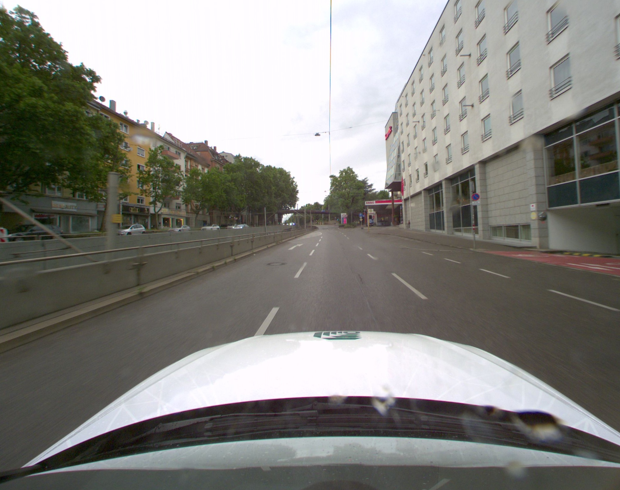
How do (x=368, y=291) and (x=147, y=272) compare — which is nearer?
(x=368, y=291)

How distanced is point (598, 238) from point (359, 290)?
16350 mm

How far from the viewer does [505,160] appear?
1751 cm

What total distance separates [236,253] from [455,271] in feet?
32.4

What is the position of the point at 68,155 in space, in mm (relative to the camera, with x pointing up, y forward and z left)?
(8378, 28126, 22478)

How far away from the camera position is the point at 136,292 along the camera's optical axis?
6.49 meters

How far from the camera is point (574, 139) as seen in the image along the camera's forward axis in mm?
12085

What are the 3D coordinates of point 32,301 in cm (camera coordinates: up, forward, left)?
(-83, 485, 425)

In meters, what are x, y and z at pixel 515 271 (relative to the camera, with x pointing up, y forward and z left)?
(-0.81, 8.24, -6.28)

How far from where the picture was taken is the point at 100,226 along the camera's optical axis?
148ft

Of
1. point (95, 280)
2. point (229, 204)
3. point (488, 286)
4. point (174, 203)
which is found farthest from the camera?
point (229, 204)

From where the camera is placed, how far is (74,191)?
110ft

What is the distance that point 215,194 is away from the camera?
56205 millimetres

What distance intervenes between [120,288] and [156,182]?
1795 inches

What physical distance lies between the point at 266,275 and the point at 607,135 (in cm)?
1788

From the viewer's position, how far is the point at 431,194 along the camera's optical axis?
1276 inches

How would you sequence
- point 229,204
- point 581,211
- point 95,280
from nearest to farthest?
point 95,280 → point 581,211 → point 229,204

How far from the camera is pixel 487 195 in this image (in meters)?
19.9

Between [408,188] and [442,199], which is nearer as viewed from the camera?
[442,199]

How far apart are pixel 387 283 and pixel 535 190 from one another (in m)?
13.1

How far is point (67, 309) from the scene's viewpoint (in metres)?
5.37

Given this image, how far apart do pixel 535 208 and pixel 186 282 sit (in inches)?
672
